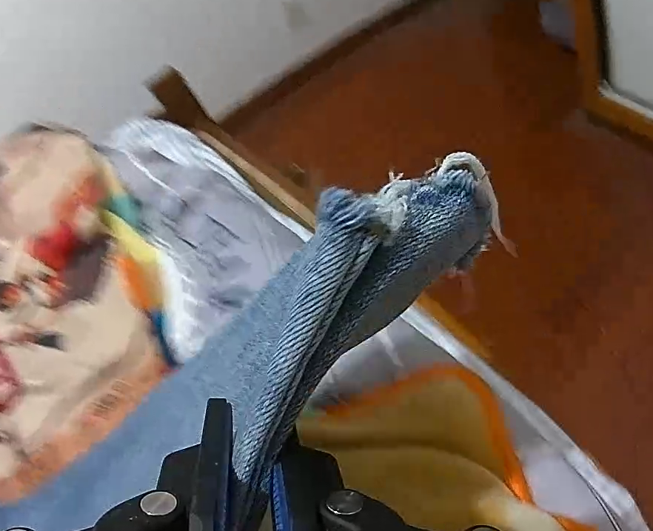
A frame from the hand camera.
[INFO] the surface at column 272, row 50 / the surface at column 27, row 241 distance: 1.3 meters
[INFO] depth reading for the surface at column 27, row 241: 0.4 meters
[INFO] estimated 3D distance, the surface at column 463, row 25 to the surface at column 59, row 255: 1.6 meters
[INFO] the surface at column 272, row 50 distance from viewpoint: 1.5 meters
